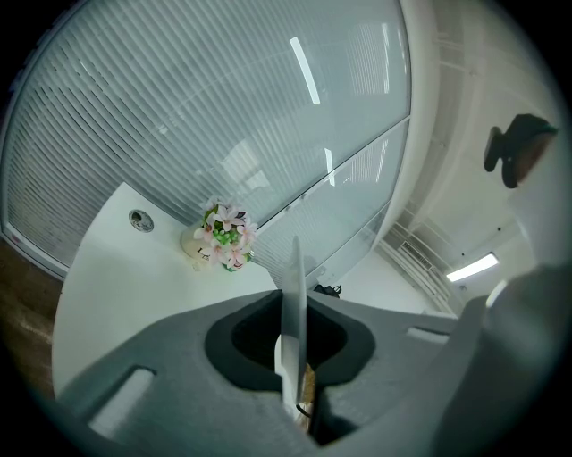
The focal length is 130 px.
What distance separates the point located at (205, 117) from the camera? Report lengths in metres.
I'd estimate 0.274m.
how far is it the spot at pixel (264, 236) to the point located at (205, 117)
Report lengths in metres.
Somewhere around 0.557m.
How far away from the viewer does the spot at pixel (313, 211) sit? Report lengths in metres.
Approximately 0.779m.
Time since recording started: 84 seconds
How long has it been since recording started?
84 seconds
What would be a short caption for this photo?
Gripper camera view of a white desk
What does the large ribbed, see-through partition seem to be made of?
It seems to be made of glass.
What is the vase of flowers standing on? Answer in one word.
Desk
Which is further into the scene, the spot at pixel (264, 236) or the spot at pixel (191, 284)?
The spot at pixel (264, 236) is farther.
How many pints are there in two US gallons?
There are 16 pints in two US gallons.
